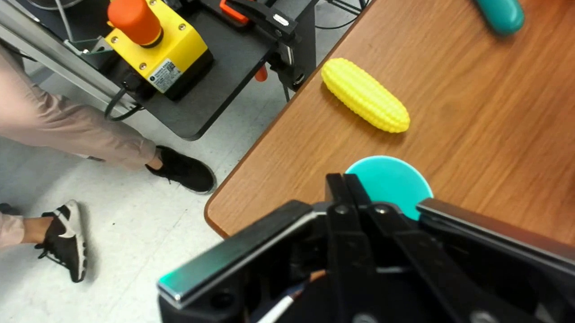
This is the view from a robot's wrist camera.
**Which side of centre, right or left, is the only one the white label at (164, 76) is present in?
(a) right
(b) left**
b

**Once the picture is given a quarter turn to the right, is the yellow corn at (352, 84) positioned higher or lower than the white label at (164, 76)?
(a) higher
(b) lower**
b

